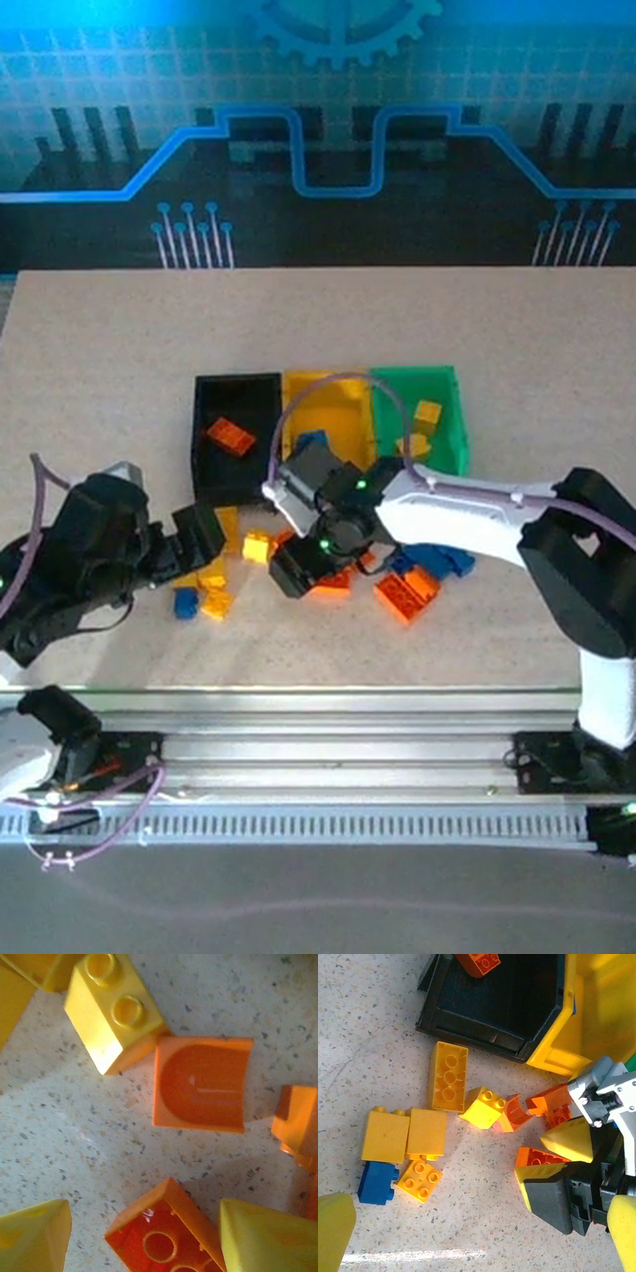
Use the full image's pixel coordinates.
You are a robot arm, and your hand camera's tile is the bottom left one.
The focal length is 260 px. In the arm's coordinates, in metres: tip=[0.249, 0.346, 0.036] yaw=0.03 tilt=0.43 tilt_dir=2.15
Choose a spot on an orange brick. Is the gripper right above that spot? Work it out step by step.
Orange brick: pixel (165, 1235)
Where the gripper would land: (145, 1207)
Error right in the picture ≈ 0.007 m
Error up in the picture ≈ -0.011 m
Picture right, in the arm's axes = (cos(yaw), sin(yaw)) = (cos(0.03), sin(0.03)) = (1.000, 0.030)
Picture up, in the arm's axes = (-sin(yaw), cos(yaw)) = (-0.030, 1.000)
Move = error right × picture right + error up × picture up = 0.007 × (1.000, 0.030) + (-0.011) × (-0.030, 1.000) = (0.007, -0.011) m
Goal = tip + move = (0.249, 0.346) + (0.007, -0.011) = (0.256, 0.335) m
Length of the move = √(0.007² + (-0.011)²) = 0.013 m
Lined up (within 0.02 m)? 0.013 < 0.02, so yes
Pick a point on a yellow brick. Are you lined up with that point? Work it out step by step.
Yellow brick: pixel (114, 1014)
Where the gripper would land: (145, 1207)
Error right in the picture ≈ -0.006 m
Error up in the picture ≈ 0.066 m
Picture right, in the arm's axes = (cos(yaw), sin(yaw)) = (cos(0.03), sin(0.03)) = (1.000, 0.030)
Picture up, in the arm's axes = (-sin(yaw), cos(yaw)) = (-0.030, 1.000)
Move = error right × picture right + error up × picture up = -0.006 × (1.000, 0.030) + 0.066 × (-0.030, 1.000) = (-0.008, 0.066) m
Goal = tip + move = (0.249, 0.346) + (-0.008, 0.066) = (0.241, 0.412) m
Length of the move = √((-0.008)² + 0.066²) = 0.066 m
Lined up (within 0.02 m)? 0.066 ≥ 0.02, so no
